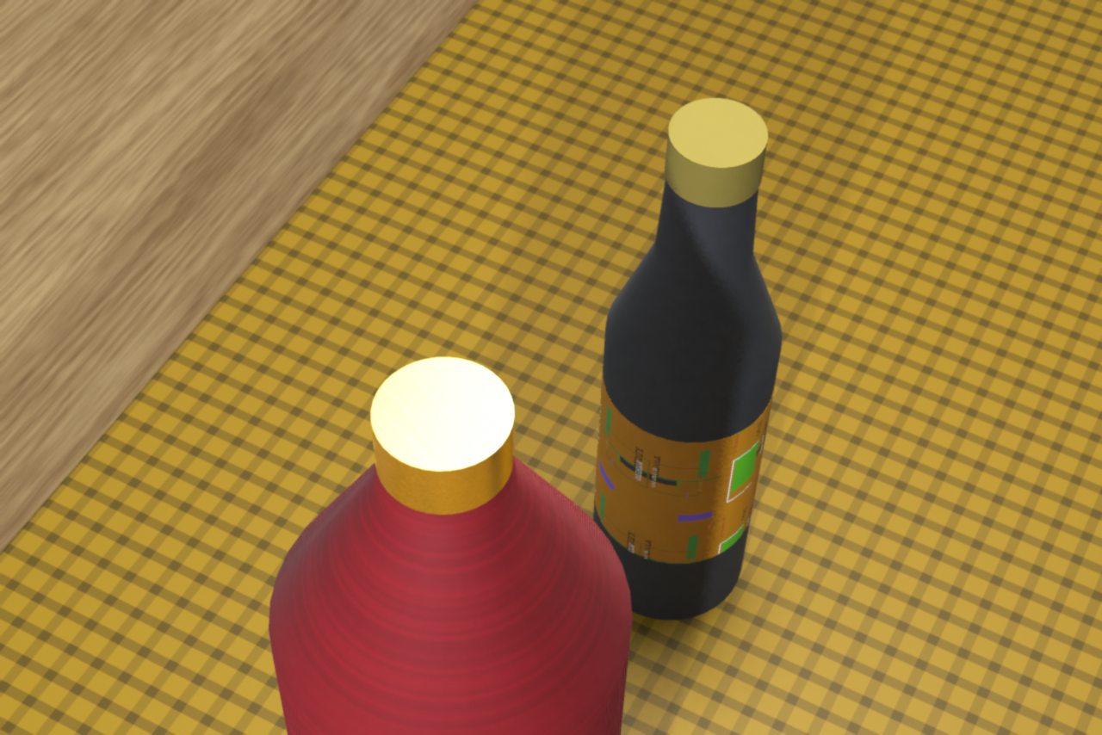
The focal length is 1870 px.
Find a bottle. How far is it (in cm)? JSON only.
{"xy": [690, 373], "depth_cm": 61.0}
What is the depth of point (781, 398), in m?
0.792
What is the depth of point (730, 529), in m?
0.686
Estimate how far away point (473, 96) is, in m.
0.906
